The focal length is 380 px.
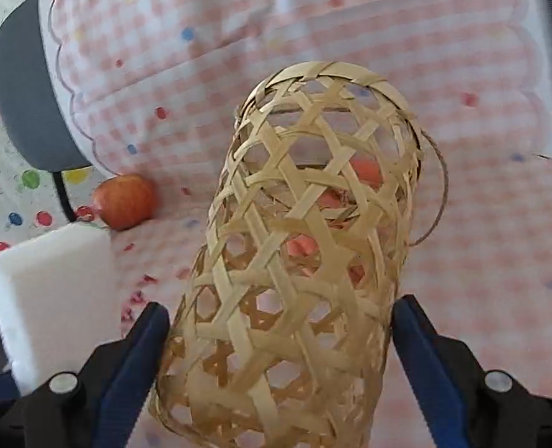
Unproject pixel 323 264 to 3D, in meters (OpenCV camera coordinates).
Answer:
(0.013, 0.011, 0.102)

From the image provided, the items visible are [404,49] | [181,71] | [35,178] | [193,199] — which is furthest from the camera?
[35,178]

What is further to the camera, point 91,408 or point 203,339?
point 203,339

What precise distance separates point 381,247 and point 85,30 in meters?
0.45

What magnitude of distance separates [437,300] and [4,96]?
2.044 feet

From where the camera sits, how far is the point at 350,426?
95 millimetres

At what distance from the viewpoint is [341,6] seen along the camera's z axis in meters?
0.32

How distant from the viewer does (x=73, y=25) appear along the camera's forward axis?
387 mm

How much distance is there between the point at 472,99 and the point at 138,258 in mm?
401

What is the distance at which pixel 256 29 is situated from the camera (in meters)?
0.34

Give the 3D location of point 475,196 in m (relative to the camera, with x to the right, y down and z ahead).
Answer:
(0.190, -0.025, 0.329)

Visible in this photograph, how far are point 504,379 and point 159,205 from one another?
480 mm

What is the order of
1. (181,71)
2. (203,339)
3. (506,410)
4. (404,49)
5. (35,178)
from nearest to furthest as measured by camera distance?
(506,410), (203,339), (404,49), (181,71), (35,178)

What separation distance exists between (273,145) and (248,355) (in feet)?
0.21

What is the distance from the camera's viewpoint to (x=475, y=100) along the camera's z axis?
1.146ft

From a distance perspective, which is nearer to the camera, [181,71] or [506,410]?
[506,410]

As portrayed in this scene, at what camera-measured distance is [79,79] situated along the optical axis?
414 millimetres

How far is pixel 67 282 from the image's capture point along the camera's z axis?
147 millimetres

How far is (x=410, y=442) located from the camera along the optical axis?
0.18 m

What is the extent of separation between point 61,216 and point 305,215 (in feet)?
2.51

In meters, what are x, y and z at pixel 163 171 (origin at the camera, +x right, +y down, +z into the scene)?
(-0.145, -0.067, 0.475)

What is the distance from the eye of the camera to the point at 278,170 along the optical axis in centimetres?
11.5

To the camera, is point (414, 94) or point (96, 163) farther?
point (96, 163)
